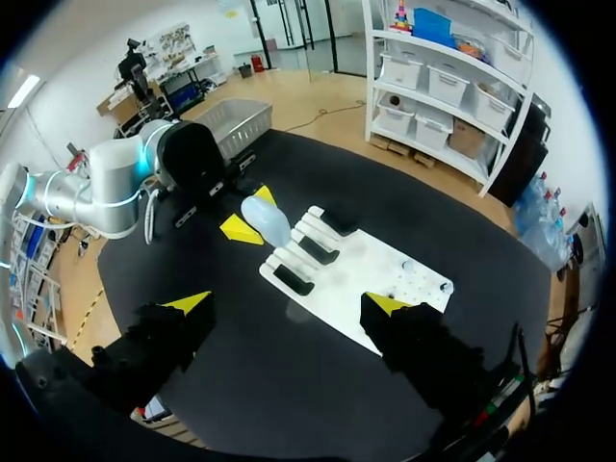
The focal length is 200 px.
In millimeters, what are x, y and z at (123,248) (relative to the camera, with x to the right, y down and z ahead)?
(-471, 67, 408)

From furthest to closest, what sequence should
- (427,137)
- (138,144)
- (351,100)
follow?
(351,100), (427,137), (138,144)

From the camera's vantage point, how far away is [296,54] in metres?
2.839

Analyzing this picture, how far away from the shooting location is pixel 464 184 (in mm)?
1223

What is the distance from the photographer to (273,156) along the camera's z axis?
1.595 ft

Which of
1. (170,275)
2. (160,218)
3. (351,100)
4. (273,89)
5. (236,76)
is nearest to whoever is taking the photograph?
(170,275)

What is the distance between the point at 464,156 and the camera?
3.853 feet

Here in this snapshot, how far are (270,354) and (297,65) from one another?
4.318 m

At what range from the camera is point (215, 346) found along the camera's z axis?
0.270 metres

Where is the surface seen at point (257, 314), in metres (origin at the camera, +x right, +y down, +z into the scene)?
(-0.060, 0.140, 0.294)

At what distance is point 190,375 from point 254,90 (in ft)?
11.302

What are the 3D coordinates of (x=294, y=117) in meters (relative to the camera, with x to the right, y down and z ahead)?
(-0.017, -1.160, 2.003)

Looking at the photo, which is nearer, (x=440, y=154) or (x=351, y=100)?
(x=440, y=154)

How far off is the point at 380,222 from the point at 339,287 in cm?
14.2

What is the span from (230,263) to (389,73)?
153.0 cm

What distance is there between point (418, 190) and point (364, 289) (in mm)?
248

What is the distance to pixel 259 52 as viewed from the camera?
3063 mm

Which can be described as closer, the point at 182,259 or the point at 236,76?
the point at 182,259

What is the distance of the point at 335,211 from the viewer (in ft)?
1.225

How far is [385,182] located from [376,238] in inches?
5.39

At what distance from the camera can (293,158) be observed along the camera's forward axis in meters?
0.472

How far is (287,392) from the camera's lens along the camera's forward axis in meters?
0.222

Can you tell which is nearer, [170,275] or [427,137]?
[170,275]
